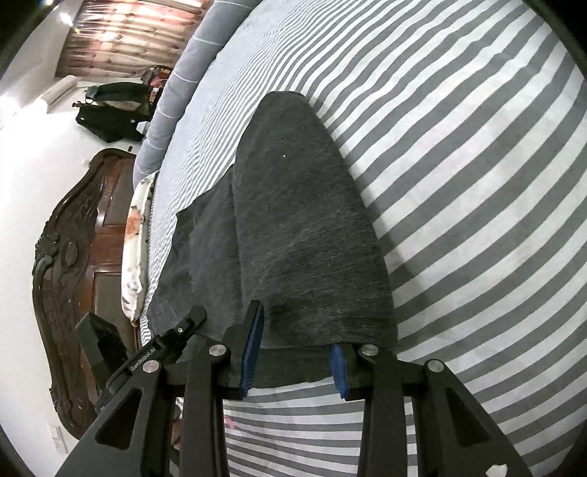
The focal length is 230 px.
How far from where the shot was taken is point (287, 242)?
11.6 centimetres

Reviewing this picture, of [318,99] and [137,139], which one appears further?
[137,139]

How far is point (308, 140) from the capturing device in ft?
0.379

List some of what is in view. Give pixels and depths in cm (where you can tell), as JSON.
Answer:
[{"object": "jeans", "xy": [304, 228], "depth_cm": 11.0}, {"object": "carved wooden headboard", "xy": [69, 271]}, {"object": "floral pillow", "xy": [137, 241], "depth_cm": 70.7}]

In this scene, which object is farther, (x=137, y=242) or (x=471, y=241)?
(x=137, y=242)

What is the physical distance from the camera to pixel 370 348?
0.076 m

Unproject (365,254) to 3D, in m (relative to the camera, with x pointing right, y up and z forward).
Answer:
(0.031, -0.002, 0.091)

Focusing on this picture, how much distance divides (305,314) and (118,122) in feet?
8.002

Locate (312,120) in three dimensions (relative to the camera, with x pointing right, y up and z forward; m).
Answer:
(0.012, 0.076, 0.118)

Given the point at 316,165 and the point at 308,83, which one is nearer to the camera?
the point at 316,165

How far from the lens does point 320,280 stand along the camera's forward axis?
100 millimetres

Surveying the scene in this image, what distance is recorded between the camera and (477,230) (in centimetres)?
6.4

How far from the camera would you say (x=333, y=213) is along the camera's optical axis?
0.101m

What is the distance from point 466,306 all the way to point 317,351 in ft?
0.263

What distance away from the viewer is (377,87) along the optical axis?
100 mm

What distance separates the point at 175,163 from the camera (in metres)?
0.558

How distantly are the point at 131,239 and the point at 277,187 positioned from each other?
84.3 cm

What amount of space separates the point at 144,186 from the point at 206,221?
3.002ft
